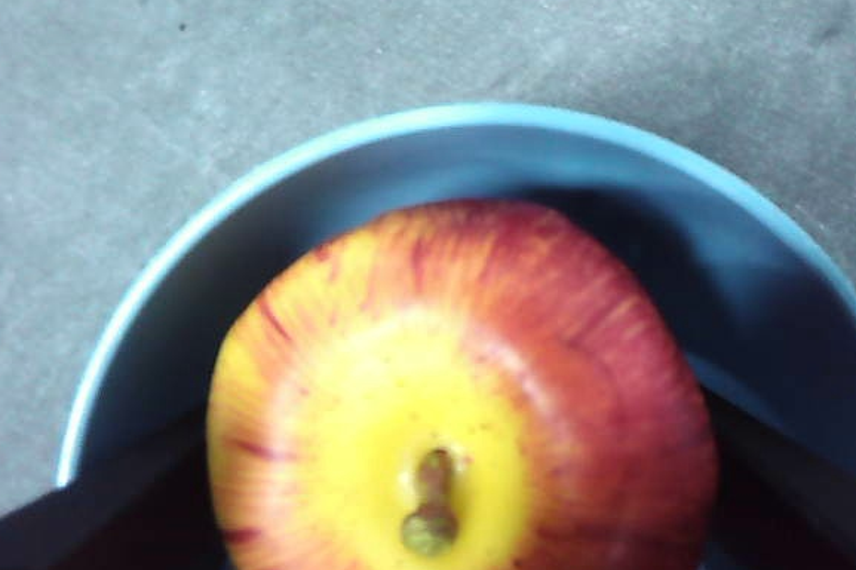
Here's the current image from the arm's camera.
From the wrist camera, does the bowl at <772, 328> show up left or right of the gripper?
Going by the photo, right.
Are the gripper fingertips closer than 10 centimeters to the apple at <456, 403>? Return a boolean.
true
